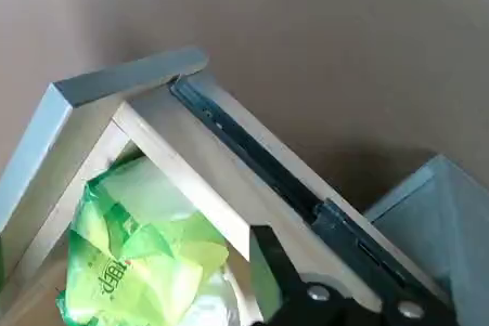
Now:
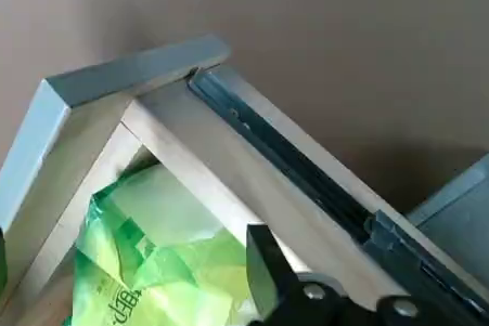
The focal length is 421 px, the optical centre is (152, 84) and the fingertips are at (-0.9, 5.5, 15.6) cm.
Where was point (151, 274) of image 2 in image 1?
[135, 247]
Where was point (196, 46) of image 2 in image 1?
[178, 55]
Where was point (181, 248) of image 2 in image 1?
[161, 226]
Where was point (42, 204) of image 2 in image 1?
[42, 193]
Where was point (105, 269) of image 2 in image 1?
[96, 244]
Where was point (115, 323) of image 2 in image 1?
[103, 293]
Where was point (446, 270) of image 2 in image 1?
[379, 247]
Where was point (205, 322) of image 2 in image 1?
[179, 290]
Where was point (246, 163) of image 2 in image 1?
[218, 157]
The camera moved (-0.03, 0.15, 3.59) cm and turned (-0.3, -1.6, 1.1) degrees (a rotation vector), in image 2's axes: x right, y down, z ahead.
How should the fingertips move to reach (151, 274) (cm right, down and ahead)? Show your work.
Same point in image 1: (135, 247)
Lens distortion: small
Corrected for the turn = (135, 247) rotated by (0.3, 1.6, -1.1) degrees = (150, 245)
Parallax in y = 245 − 274 = -29 px
Pixels from centre = 245 − 84 = 161 px
Depth = (focal length × move down − pixels from centre × move ahead) ÷ parallax = (421 × 0.15 − 161 × 3.59) ÷ (-29) = (63.15 − 577.99) ÷ (-29) = -514.84 ÷ (-29) = 17.8 cm
Right of the camera = (x − centre x) × depth ÷ focal length = (151 − 152) × 17.8 ÷ 421 = 0.0 cm
Down from the camera = (y − centre y) × depth ÷ focal length = (274 − 84) × 17.8 ÷ 421 = 8.0 cm
Offset = (right, down, depth) − fingertips = (0.0, 8.0, 17.8) − (-0.9, 5.5, 15.6) = (0.9, 2.5, 2.2) cm
Between the fingers? no
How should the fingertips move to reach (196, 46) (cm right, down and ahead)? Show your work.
Same point in image 1: (178, 55)
Lens distortion: small
Corrected for the turn = (178, 55) rotated by (0.3, 1.6, -1.1) degrees = (189, 52)
Parallax in x = 189 − 196 = -7 px, too small to triangulate
Depth ≈ 23.7 cm
Right of the camera = (x − centre x) × depth ÷ focal length = (196 − 152) × 23.7 ÷ 421 = 2.5 cm
Down from the camera = (y − centre y) × depth ÷ focal length = (46 − 84) × 23.7 ÷ 421 = -2.1 cm
Offset = (right, down, depth) − fingertips = (2.5, -2.1, 23.7) − (-0.9, 5.5, 15.6) = (3.4, -7.6, 8.1) cm
Between the fingers? no
